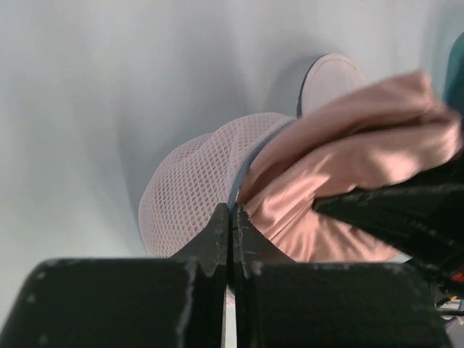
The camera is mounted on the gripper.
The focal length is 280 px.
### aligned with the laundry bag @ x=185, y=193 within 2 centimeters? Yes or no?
No.

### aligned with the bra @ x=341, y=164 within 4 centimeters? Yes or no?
No.

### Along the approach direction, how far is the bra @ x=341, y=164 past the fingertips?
1.9 centimeters.

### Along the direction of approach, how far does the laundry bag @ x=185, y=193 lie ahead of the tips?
2.3 centimeters.

